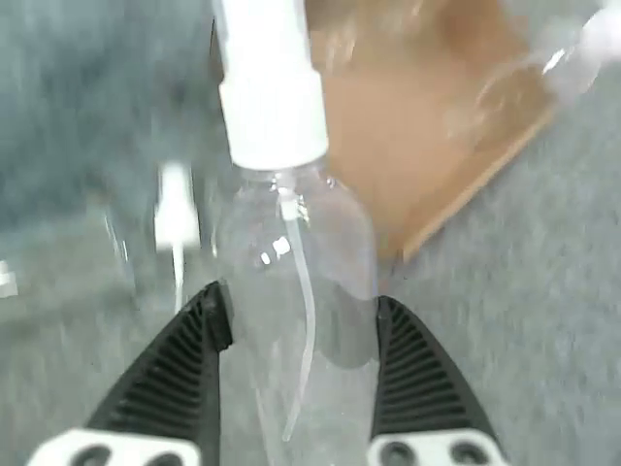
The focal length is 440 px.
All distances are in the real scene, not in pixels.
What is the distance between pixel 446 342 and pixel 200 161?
0.650 feet

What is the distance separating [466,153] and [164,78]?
21.0 centimetres

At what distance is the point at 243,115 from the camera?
0.328 ft

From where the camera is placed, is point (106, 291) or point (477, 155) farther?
point (477, 155)

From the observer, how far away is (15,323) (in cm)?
21.8

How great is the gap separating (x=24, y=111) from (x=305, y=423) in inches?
8.56

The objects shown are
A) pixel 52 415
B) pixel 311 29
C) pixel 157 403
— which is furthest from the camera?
pixel 311 29

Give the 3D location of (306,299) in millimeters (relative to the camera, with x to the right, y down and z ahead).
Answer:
(-3, 17, 112)

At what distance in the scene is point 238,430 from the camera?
24.6 centimetres

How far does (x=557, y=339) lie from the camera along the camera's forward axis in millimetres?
327

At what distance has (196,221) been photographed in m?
0.251

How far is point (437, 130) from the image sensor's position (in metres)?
0.316

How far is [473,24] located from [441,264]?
0.549ft

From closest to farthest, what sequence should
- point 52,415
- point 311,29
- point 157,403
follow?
point 157,403 < point 52,415 < point 311,29

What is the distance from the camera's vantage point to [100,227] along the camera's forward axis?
0.775 ft

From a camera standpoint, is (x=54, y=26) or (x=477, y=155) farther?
(x=477, y=155)

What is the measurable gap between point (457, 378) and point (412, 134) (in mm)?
241

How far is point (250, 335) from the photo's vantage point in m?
0.120

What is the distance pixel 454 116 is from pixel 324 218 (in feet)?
0.821

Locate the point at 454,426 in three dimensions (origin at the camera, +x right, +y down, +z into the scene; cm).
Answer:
(2.5, 3.6, 8.3)

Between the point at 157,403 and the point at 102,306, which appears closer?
the point at 157,403

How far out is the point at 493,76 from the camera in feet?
1.041

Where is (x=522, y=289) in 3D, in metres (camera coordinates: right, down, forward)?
(0.149, 0.041, 0.323)
